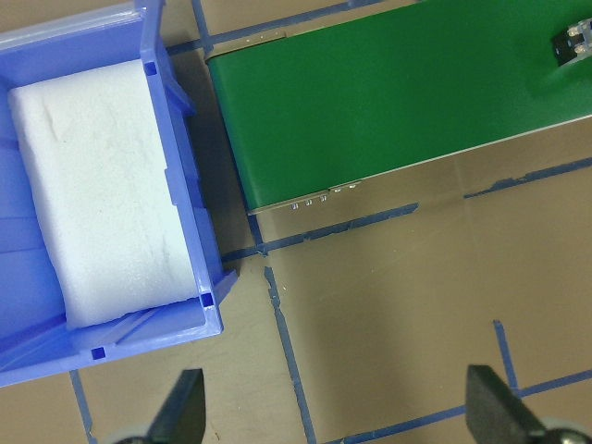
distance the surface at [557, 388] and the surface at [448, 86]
Roughly 0.370 m in a straight line.
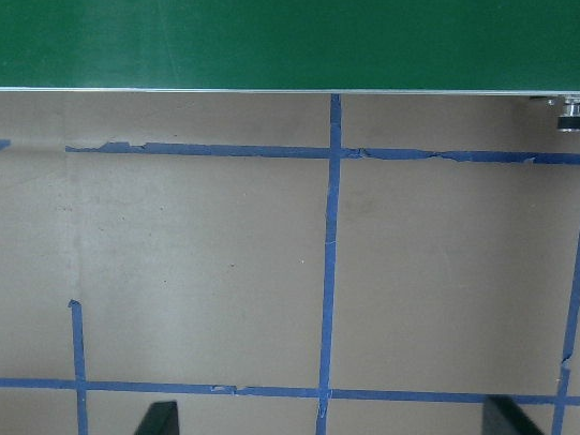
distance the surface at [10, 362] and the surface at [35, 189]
Roughly 0.182 m in a straight line.
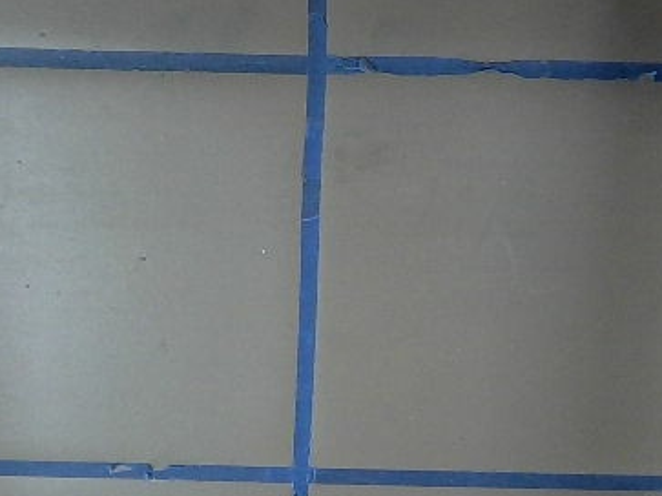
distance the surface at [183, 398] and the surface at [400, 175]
Roughly 0.180 m in a straight line.
